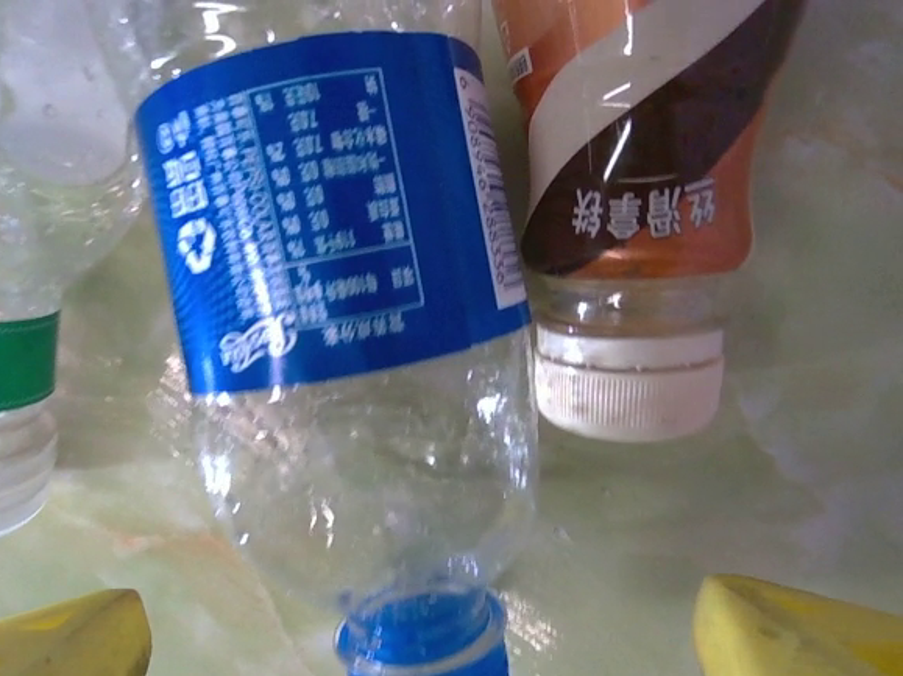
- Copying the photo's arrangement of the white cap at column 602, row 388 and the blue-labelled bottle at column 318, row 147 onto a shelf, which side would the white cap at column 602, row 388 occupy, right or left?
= right
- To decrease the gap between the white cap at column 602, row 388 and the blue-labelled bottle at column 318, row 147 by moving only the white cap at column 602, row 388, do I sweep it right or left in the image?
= left
